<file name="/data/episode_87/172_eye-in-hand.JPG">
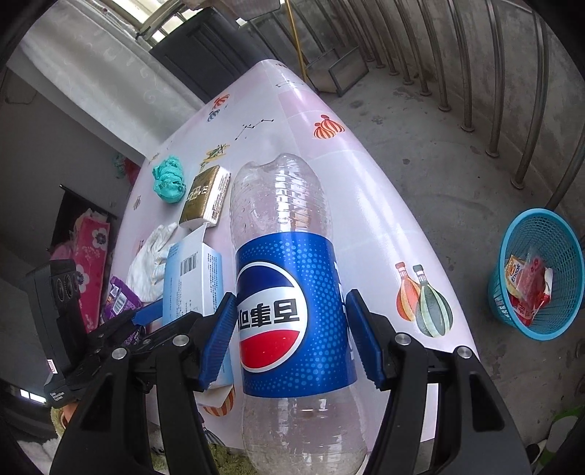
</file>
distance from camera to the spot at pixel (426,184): 0.608 metres
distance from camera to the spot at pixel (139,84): 0.588 metres
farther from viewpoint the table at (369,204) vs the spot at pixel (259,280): the table at (369,204)
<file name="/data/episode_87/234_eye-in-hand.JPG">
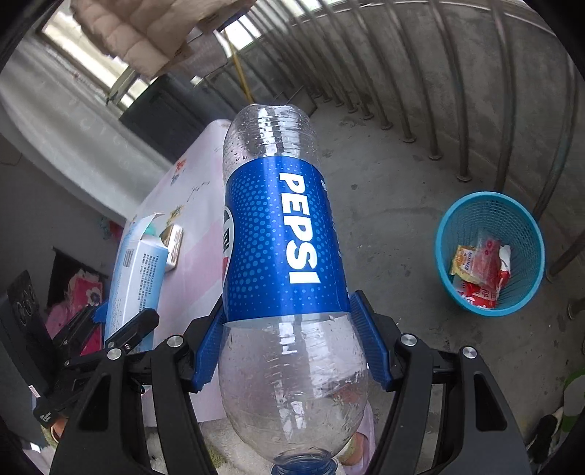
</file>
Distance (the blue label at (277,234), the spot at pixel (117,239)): 1.702 metres
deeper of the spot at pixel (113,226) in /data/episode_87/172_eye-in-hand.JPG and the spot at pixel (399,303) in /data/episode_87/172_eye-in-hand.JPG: the spot at pixel (113,226) in /data/episode_87/172_eye-in-hand.JPG
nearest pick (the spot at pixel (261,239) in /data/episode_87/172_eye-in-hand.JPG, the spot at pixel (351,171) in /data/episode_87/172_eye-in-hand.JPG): the spot at pixel (261,239) in /data/episode_87/172_eye-in-hand.JPG
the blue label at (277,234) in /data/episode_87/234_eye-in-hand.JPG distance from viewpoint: 0.092 metres
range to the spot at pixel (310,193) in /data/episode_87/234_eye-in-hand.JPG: 0.106 metres
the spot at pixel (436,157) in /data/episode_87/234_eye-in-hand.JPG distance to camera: 0.651 metres
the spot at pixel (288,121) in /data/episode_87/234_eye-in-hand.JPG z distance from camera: 0.126 metres
